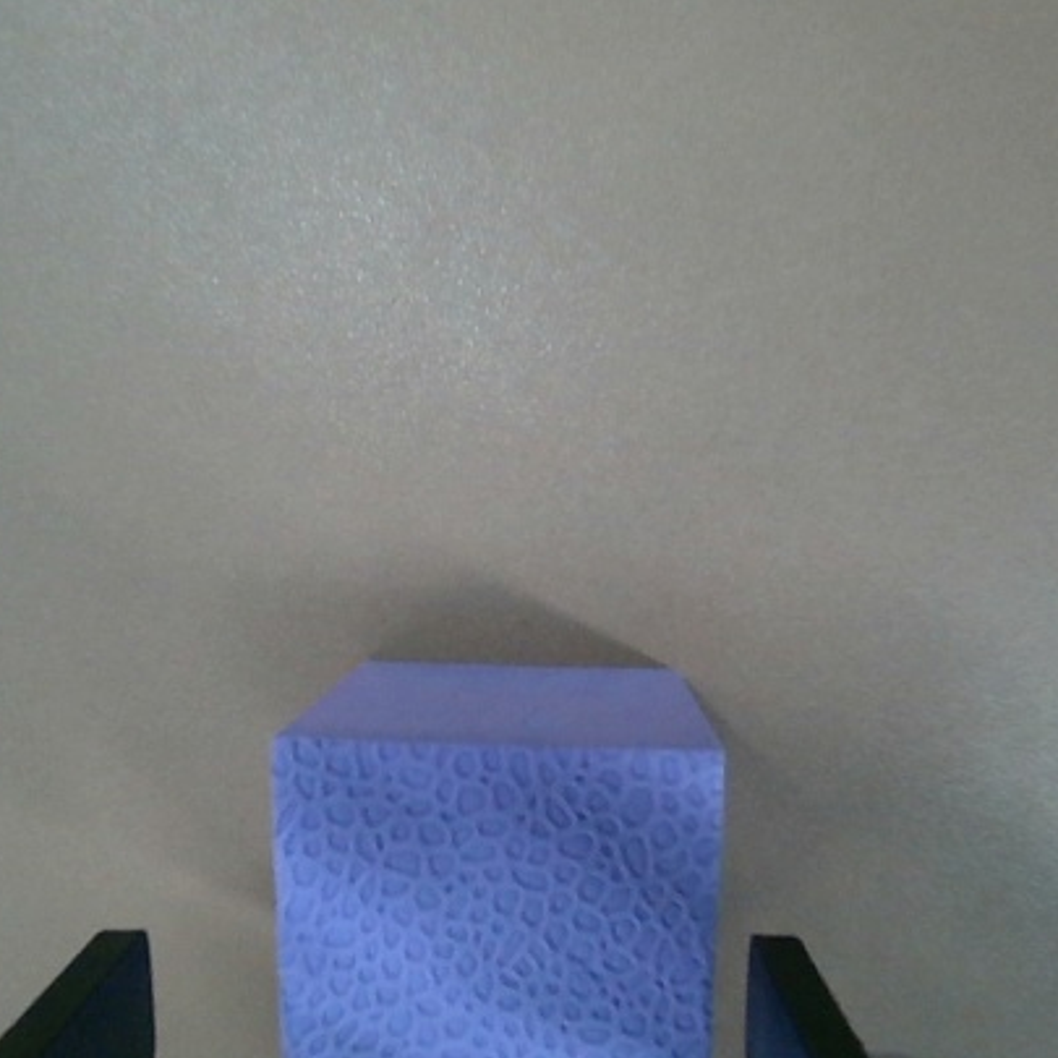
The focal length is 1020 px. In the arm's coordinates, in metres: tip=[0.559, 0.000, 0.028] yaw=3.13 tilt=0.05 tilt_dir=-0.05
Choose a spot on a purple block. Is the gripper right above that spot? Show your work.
Purple block: at (495, 834)
Where the gripper would land: (448, 992)
Gap right in the image ≈ 0.010 m
Gap up in the image ≈ 0.034 m
Image right, in the arm's axes = (cos(yaw), sin(yaw)) = (cos(3.13), sin(3.13)) = (-1.000, 0.012)
Image up, in the arm's axes = (-sin(yaw), cos(yaw)) = (-0.012, -1.000)
Move = gap right · image right + gap up · image up = 0.010 · (-1.000, 0.012) + 0.034 · (-0.012, -1.000) = (-0.010, -0.034) m
Target = tip + move = (0.559, 0.000) + (-0.010, -0.034) = (0.549, -0.034) m
Distance to move = √((-0.010)² + (-0.034)²) = 0.035 m
Lined up (within 0.02 m)? 0.035 ≥ 0.02, so no
